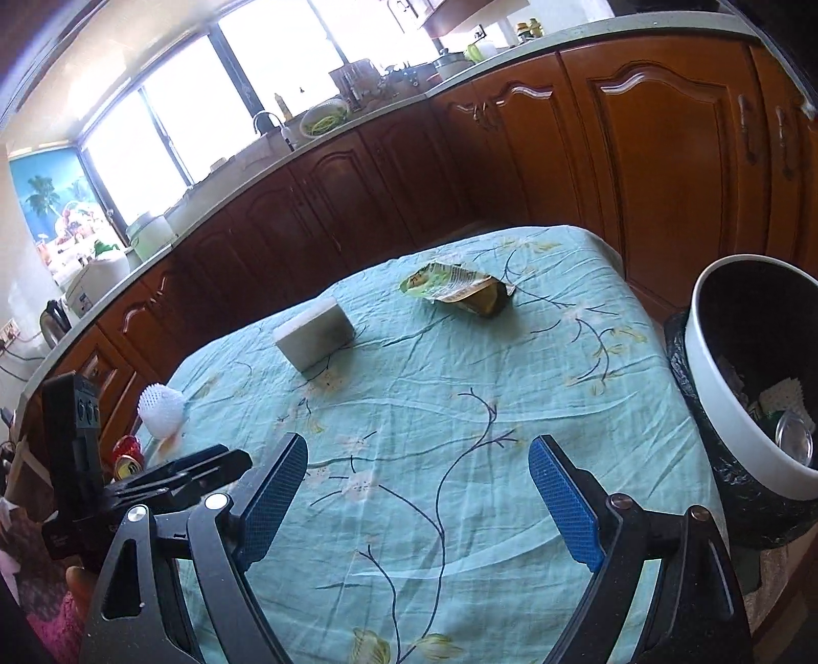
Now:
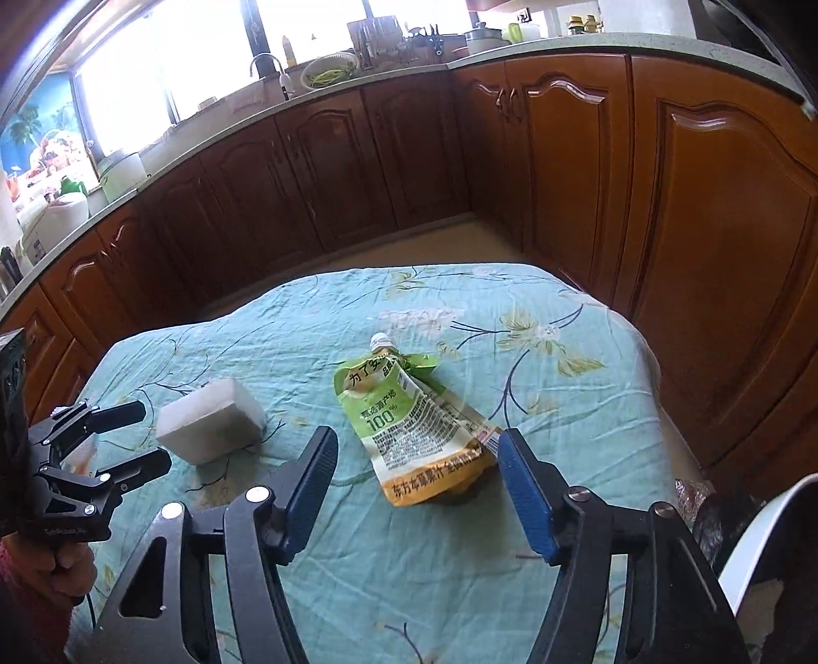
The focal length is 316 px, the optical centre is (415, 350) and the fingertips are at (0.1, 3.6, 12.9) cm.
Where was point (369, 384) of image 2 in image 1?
[423, 279]
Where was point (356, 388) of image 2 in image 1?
[416, 285]
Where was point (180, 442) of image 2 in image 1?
[294, 344]
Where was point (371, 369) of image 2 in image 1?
[423, 271]
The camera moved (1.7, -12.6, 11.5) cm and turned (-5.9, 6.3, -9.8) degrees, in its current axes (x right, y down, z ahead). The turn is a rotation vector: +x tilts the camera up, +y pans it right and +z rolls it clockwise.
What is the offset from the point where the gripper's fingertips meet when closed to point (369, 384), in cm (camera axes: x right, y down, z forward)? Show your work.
Same point in image 1: (423, 279)
Lens distortion: small
With the camera's turn undone = (423, 279) rotated by (5.9, -6.3, 9.8) degrees = (403, 243)
Parallax in y = 243 - 384 = -141 px
Pixels from centre = 243 - 350 = -107 px
Depth = (focal length · move down - pixels from centre · move ahead) / parallax = (316 · (-12.6) - (-107) · 11.5) / (-141) = (-3981.6 - (-1230.5)) / (-141) = -2751.1 / (-141) = 19.5 cm
Right of the camera = (x - centre x) · depth / focal length = (369 - 415) · 19.5 / 316 = -2.8 cm
Down from the camera = (y - centre y) · depth / focal length = (384 - 350) · 19.5 / 316 = 2.1 cm
Offset = (right, down, depth) - fingertips = (-2.8, 2.1, 19.5) - (0.1, 3.6, 12.9) = (-2.9, -1.5, 6.6) cm
Between the fingers? no
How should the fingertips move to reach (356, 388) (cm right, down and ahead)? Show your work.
Same point in image 1: (416, 285)
Lens distortion: small
With the camera's turn undone = (416, 285) rotated by (5.9, -6.3, 9.8) degrees = (395, 248)
Parallax in y = 248 - 388 = -140 px
Pixels from centre = 248 - 350 = -102 px
Depth = (focal length · move down - pixels from centre · move ahead) / parallax = (316 · (-12.6) - (-102) · 11.5) / (-140) = (-3981.6 - (-1173)) / (-140) = -2808.6 / (-140) = 20.1 cm
Right of the camera = (x - centre x) · depth / focal length = (356 - 415) · 20.1 / 316 = -3.8 cm
Down from the camera = (y - centre y) · depth / focal length = (388 - 350) · 20.1 / 316 = 2.4 cm
Offset = (right, down, depth) - fingertips = (-3.8, 2.4, 20.1) - (0.1, 3.6, 12.9) = (-3.9, -1.2, 7.2) cm
Between the fingers? no
